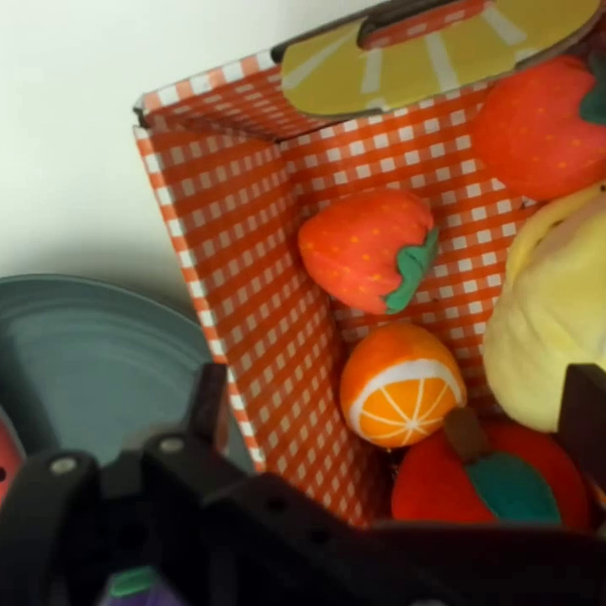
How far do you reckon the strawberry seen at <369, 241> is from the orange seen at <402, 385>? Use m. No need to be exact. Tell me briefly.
Somewhere around 0.06m.
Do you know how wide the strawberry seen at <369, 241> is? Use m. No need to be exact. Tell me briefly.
Approximately 0.05m.
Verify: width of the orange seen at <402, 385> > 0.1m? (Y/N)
N.
